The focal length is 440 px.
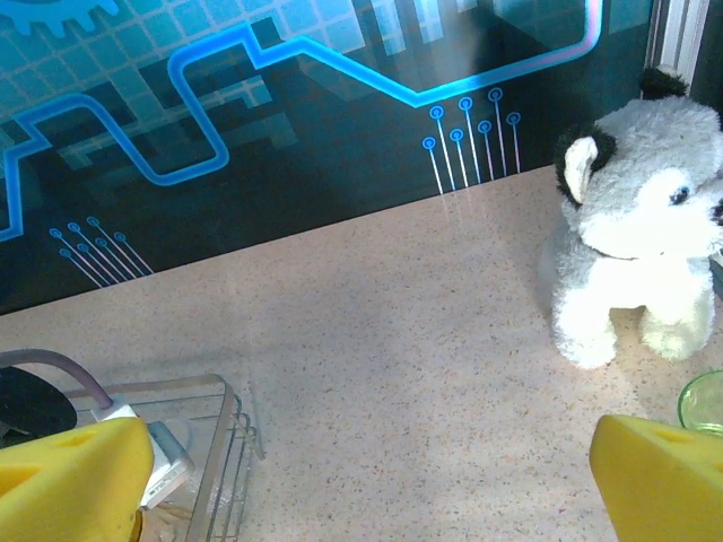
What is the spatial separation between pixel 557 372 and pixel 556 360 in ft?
0.041

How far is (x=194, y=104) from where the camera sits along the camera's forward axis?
0.546 meters

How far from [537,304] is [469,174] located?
0.231m

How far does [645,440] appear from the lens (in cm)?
7.6

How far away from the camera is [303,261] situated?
644mm

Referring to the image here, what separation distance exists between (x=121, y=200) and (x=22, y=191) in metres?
0.139

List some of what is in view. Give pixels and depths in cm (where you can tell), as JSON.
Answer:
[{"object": "yellow-green tumbler", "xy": [706, 401]}, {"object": "grey-white plush animal", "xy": [638, 260], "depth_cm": 33.2}]

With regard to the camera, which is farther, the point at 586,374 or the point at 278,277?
the point at 278,277

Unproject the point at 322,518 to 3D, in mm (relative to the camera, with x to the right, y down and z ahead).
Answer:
(-37, 220, 398)

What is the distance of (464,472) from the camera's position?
0.385 m

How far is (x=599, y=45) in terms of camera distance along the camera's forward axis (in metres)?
0.499

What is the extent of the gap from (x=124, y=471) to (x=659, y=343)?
42.8cm

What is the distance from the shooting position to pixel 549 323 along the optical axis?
17.85 inches

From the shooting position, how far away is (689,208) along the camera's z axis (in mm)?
280

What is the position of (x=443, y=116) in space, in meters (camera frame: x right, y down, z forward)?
(0.102, -0.202, 0.561)

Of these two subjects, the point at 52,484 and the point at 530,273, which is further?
the point at 530,273

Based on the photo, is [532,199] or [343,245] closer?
[532,199]

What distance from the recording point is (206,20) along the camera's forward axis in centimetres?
47.9
